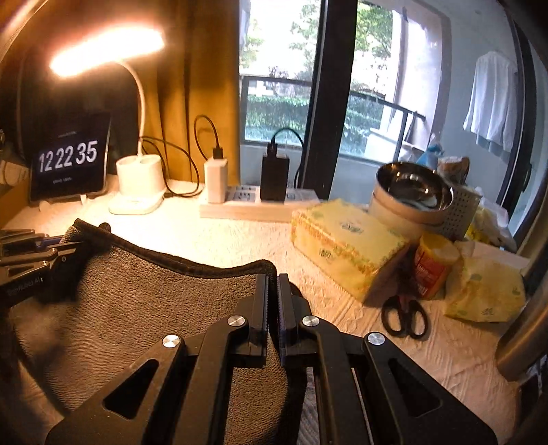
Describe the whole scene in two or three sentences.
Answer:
A light-coloured tabletop by a window holds a lit lamp, a digital clock, a power strip with chargers, a yellow pack, scissors and some bowls. A brown cloth with a dark edge lies at the front, next to black gripper arms. Greenery and a railing can be seen outside the window.
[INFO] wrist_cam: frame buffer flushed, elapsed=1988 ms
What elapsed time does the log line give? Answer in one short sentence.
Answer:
The elapsed time is 1988 ms.
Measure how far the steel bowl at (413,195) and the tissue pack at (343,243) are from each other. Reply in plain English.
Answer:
The distance is about 15.5 centimetres.
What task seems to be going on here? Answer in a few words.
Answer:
Handling or folding a brown cloth
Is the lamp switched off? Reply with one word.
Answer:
No
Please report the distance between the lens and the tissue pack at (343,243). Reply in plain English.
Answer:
19.8 centimetres, roughly.
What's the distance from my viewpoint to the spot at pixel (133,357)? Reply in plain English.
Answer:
11.4 centimetres, roughly.
